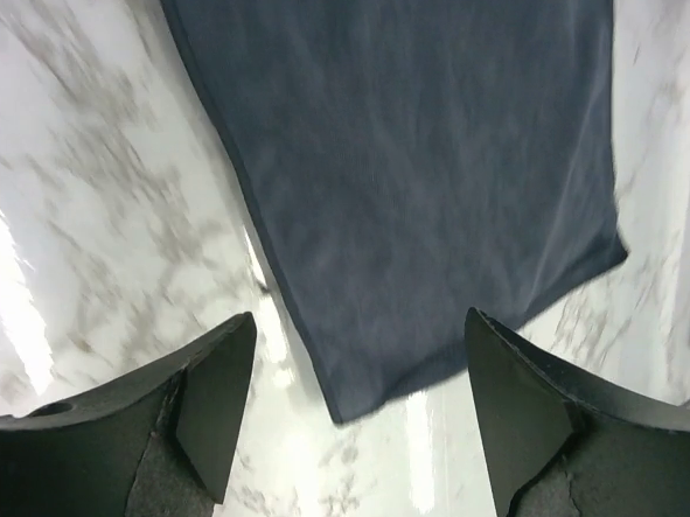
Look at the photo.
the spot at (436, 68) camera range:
10 inches.
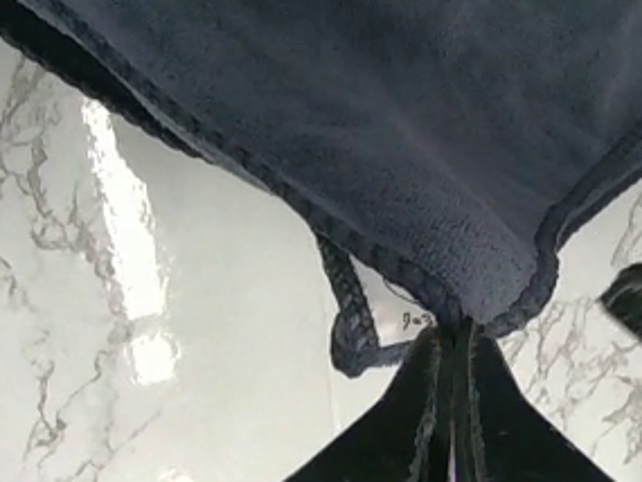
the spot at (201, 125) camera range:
8 inches.
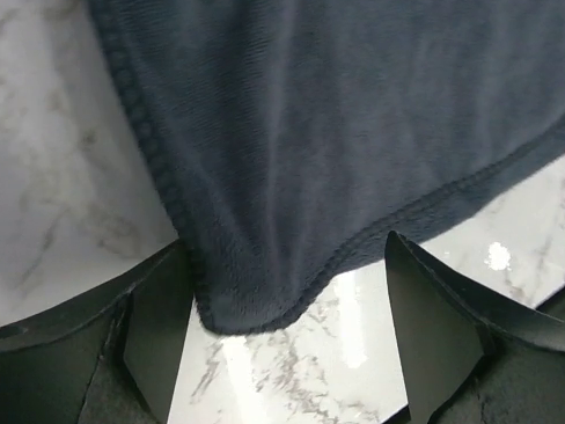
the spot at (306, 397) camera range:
8 inches.
